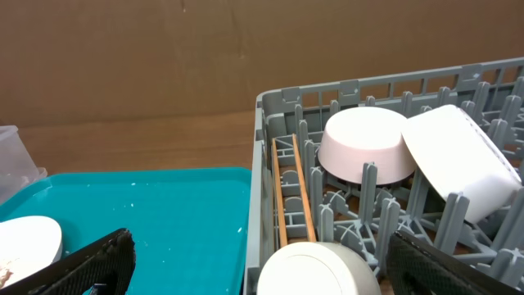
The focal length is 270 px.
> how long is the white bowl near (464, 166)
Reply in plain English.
I make the white bowl near (464, 166) about 4.0 in.
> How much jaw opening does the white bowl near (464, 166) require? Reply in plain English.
That'd be about 2.5 in.
